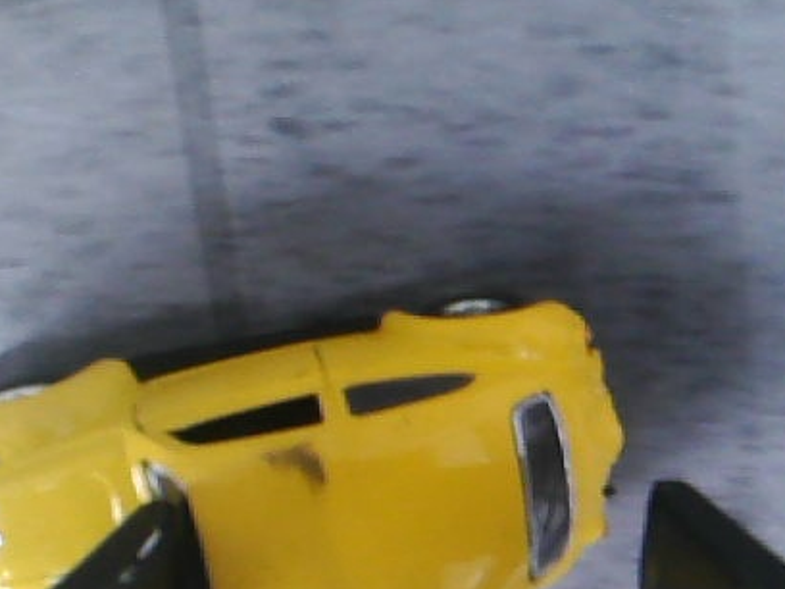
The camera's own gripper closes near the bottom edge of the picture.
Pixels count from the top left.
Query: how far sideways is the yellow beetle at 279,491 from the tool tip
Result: 1.8 centimeters to the left.
